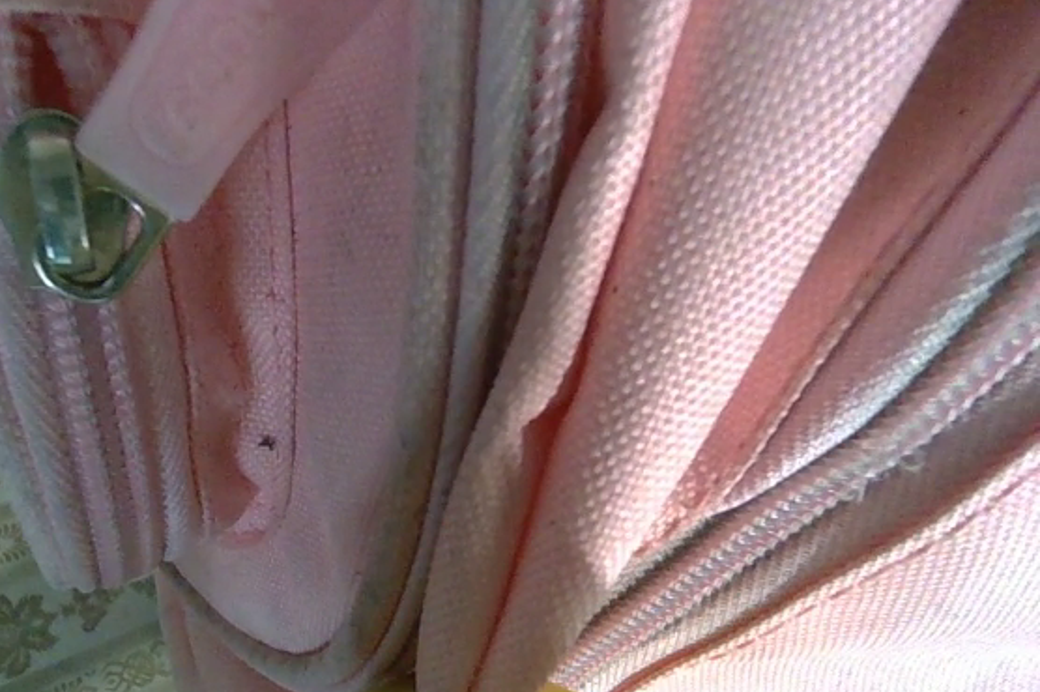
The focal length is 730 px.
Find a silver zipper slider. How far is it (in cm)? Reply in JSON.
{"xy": [86, 232], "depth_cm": 6.4}
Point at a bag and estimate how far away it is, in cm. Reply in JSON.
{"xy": [577, 333], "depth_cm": 6.2}
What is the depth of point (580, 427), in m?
0.063
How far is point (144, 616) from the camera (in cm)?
64.7
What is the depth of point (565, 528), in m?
0.065
